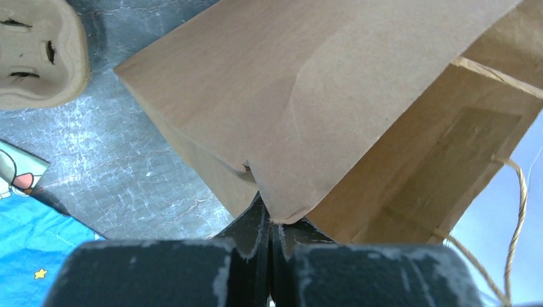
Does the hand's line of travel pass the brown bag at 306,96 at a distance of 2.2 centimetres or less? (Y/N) N
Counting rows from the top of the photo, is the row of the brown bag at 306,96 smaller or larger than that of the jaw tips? The row number is smaller for the brown bag at 306,96.
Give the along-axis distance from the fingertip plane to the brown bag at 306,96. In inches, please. About 0.7 inches, forward only.
